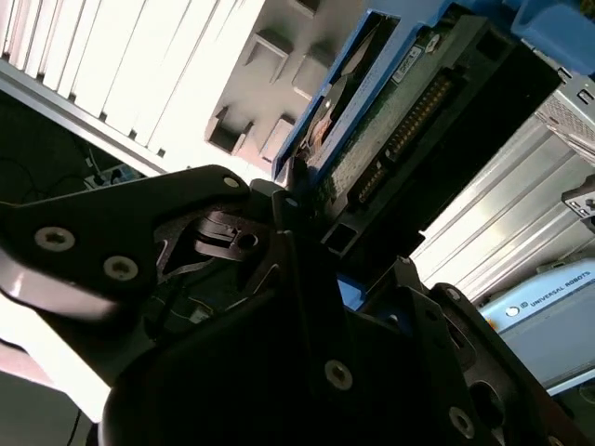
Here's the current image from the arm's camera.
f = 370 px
1. Identify whichever of the spot at (146, 150) and the disk at (399, 121) lies farther from the camera.
The spot at (146, 150)
2. How much extra distance from the camera does the spot at (46, 186) have compared with the spot at (82, 308)? Report lengths in centimetres.
138.7 cm
3. Using depth, how far is the spot at (194, 17) from the spot at (82, 308)? Report lengths in centimetres.
39.9 cm
4. Looking at this photo, is the spot at (282, 196) or the spot at (108, 260) farther from where the picture was taken?
The spot at (282, 196)
5. i need the depth for the spot at (74, 66)
Report lengths in centimetres.
42.0 cm
6. Estimate depth: the spot at (194, 17). Report lengths in centimetres.
38.4 cm
